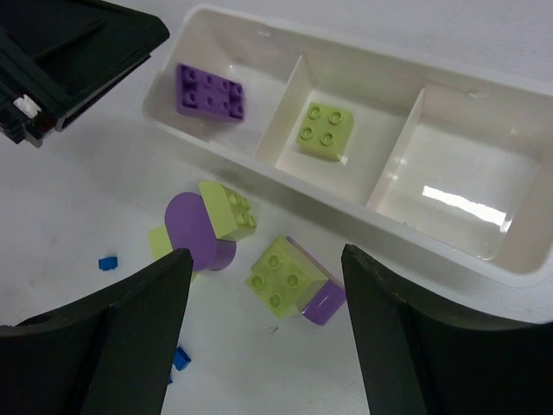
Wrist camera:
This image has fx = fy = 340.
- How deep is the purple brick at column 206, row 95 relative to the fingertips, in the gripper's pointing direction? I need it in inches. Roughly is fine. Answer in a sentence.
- Ignoring sideways offset, the purple brick at column 206, row 95 is ahead of the fingertips along the gripper's pointing direction by 6 inches.
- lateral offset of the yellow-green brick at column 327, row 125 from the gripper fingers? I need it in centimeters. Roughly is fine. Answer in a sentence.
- The side-to-side move that centers the gripper on the yellow-green brick at column 327, row 125 is 4 centimeters to the right.
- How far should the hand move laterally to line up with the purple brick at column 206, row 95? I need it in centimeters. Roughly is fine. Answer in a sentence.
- For the fingers to line up with the purple brick at column 206, row 95, the hand should shift 5 centimeters to the left.
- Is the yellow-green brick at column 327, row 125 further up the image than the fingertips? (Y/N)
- Y.
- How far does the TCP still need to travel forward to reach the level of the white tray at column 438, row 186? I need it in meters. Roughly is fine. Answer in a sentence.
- The white tray at column 438, row 186 lies ahead of the gripper tips, along the gripper axis, by 0.08 meters.
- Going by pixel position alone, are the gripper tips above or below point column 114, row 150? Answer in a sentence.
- The gripper tips appear below point column 114, row 150 in the photo.
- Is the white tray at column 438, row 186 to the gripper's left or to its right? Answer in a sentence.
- To center on the white tray at column 438, row 186, the arm must translate right.
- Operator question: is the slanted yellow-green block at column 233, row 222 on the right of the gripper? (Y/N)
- N
